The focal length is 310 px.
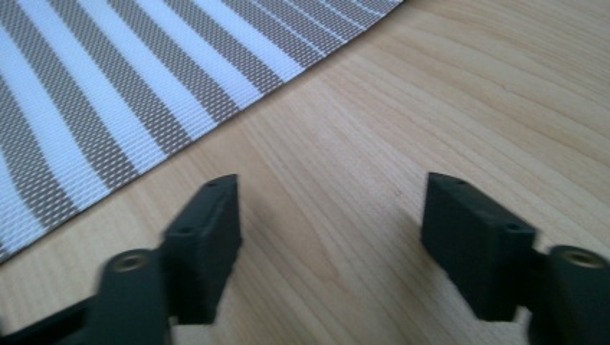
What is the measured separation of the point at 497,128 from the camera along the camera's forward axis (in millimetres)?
123

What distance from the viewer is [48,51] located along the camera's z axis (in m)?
0.14

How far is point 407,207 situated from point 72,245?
112 mm

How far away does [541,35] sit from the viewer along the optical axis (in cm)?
14.9

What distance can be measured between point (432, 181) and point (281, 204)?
0.05m

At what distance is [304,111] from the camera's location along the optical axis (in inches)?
5.00

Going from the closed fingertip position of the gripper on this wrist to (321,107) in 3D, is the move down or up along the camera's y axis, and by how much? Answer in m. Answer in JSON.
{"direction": "up", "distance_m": 0.033}

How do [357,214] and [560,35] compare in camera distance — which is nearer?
[357,214]

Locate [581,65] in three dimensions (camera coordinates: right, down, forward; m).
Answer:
(0.124, -0.048, 0.139)

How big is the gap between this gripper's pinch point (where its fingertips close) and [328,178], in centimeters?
0.4

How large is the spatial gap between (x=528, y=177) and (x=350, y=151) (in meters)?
0.07

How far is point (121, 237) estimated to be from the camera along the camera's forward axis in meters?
0.10

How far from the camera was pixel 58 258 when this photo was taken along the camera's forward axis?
0.327 ft

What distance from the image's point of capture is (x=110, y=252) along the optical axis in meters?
0.10

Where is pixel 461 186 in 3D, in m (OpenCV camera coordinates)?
(0.039, 0.004, 0.078)

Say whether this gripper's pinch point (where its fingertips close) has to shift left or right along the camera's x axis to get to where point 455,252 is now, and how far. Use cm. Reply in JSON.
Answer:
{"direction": "right", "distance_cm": 2.7}

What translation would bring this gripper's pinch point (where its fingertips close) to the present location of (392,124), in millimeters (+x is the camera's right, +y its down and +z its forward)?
(26, -26, 12)

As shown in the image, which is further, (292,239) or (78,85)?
(78,85)

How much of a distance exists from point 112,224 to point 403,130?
0.11 meters

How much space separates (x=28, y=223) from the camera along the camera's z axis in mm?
105

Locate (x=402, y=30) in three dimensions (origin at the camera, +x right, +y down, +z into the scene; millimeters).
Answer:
(47, -68, 149)

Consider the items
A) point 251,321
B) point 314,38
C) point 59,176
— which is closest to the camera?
point 251,321

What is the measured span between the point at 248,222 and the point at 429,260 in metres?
0.06

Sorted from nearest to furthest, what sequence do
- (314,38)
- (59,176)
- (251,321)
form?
(251,321) → (59,176) → (314,38)

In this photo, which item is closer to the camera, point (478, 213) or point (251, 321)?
point (478, 213)

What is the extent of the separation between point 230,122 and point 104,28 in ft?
0.29

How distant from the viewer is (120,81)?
0.13m
